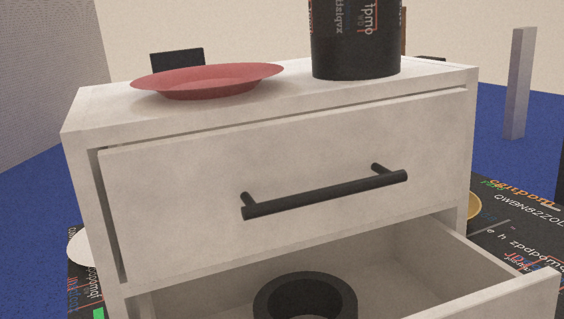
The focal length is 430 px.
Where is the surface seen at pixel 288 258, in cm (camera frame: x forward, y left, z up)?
(51.1, -0.8, -11.7)

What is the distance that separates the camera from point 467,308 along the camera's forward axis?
31.7cm

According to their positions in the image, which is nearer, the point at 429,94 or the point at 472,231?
the point at 429,94

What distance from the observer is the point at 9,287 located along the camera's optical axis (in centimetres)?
214.2

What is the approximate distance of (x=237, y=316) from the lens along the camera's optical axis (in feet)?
1.61

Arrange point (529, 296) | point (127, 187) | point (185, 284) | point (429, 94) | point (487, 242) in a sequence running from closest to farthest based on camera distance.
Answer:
point (127, 187) → point (529, 296) → point (429, 94) → point (185, 284) → point (487, 242)

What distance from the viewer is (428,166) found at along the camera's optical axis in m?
0.41

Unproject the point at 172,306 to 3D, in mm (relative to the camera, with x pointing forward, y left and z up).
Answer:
(475, 121, -162)

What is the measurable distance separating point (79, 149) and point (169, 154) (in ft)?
0.21

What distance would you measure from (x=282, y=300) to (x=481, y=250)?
0.21 meters

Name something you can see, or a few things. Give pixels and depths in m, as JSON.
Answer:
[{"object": "plate", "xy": [207, 80], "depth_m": 0.442}]

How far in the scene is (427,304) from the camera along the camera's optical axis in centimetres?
48.5

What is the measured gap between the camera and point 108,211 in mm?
378

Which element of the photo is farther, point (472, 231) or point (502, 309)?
point (472, 231)

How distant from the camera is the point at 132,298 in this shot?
1.445 feet

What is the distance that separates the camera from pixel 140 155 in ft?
1.03

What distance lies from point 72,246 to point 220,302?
0.31 m

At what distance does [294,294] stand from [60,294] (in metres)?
1.97
